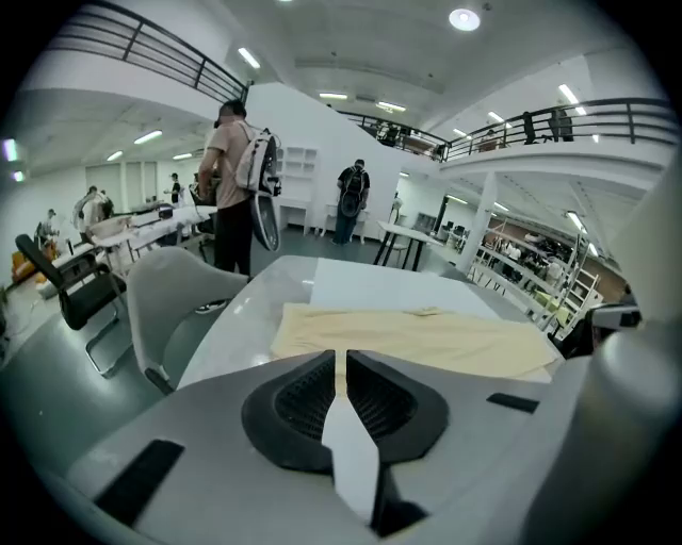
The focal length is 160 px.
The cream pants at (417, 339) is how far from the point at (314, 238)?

328 centimeters

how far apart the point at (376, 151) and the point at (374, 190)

92 centimeters

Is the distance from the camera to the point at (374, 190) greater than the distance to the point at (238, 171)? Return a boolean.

true

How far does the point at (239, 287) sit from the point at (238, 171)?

76 centimeters

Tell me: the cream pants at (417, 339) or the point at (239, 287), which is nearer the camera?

the cream pants at (417, 339)

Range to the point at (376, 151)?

319 centimeters

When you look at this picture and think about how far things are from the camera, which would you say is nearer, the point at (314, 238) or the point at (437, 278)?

the point at (437, 278)

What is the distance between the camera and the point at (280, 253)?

248 centimeters

